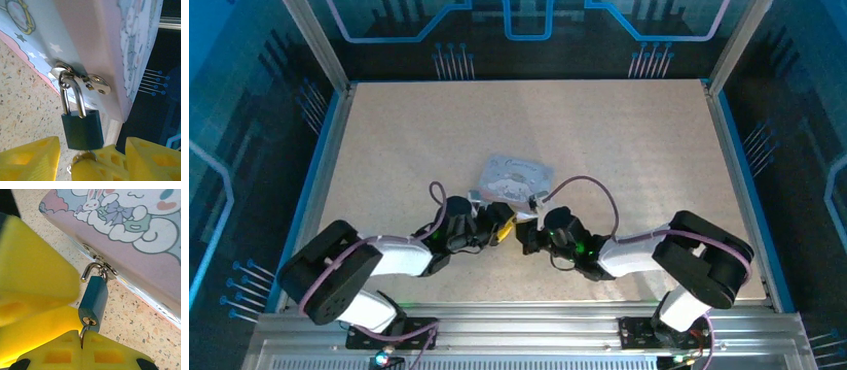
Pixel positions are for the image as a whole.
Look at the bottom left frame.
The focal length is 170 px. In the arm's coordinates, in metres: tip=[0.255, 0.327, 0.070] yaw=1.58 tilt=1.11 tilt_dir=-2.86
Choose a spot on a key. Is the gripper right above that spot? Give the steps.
Key: pixel (84, 328)
Spot straight below the gripper: (82, 340)
Offset right in the picture: about 0.000 m
Offset up in the picture: about 0.006 m
Picture right, in the arm's axes = (cos(yaw), sin(yaw)) = (cos(1.58), sin(1.58)) = (-0.009, 1.000)
Picture up, in the arm's axes = (-sin(yaw), cos(yaw)) = (-1.000, -0.009)
Move = offset right * picture right + offset up * picture up = 0.000 * (-0.009, 1.000) + 0.006 * (-1.000, -0.009) = (-0.006, 0.000) m
Target = tip + move = (0.255, 0.327) + (-0.006, 0.000) = (0.249, 0.327) m
Length of the move = sqrt((-0.006)^2 + 0.000^2) = 0.006 m
Lined up (within 0.02 m)? 0.006 < 0.02, so yes
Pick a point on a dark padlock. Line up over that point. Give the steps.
Dark padlock: pixel (93, 299)
Spot straight below the gripper: (82, 340)
Offset right in the picture: about 0.012 m
Offset up in the picture: about 0.018 m
Picture right, in the arm's axes = (cos(yaw), sin(yaw)) = (cos(1.58), sin(1.58)) = (-0.009, 1.000)
Picture up, in the arm's axes = (-sin(yaw), cos(yaw)) = (-1.000, -0.009)
Move = offset right * picture right + offset up * picture up = 0.012 * (-0.009, 1.000) + 0.018 * (-1.000, -0.009) = (-0.018, 0.012) m
Target = tip + move = (0.255, 0.327) + (-0.018, 0.012) = (0.237, 0.339) m
Length of the move = sqrt((-0.018)^2 + 0.012^2) = 0.022 m
Lined up before the move (within 0.02 m)? 0.022 >= 0.02, so no
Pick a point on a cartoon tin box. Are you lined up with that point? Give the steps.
Cartoon tin box: pixel (145, 235)
Spot straight below the gripper: (82, 340)
Offset right in the picture: about 0.045 m
Offset up in the picture: about 0.042 m
Picture right, in the arm's axes = (cos(yaw), sin(yaw)) = (cos(1.58), sin(1.58)) = (-0.009, 1.000)
Picture up, in the arm's axes = (-sin(yaw), cos(yaw)) = (-1.000, -0.009)
Move = offset right * picture right + offset up * picture up = 0.045 * (-0.009, 1.000) + 0.042 * (-1.000, -0.009) = (-0.042, 0.045) m
Target = tip + move = (0.255, 0.327) + (-0.042, 0.045) = (0.213, 0.372) m
Length of the move = sqrt((-0.042)^2 + 0.045^2) = 0.062 m
Lined up (within 0.02 m)? 0.062 >= 0.02, so no
